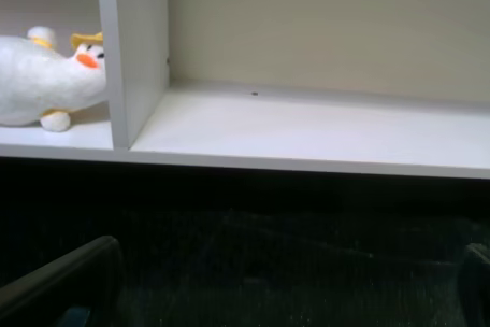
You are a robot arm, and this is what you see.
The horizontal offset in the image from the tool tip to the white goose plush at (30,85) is 22.5 centimetres to the left.
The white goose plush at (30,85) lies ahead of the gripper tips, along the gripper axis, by 17.9 centimetres.
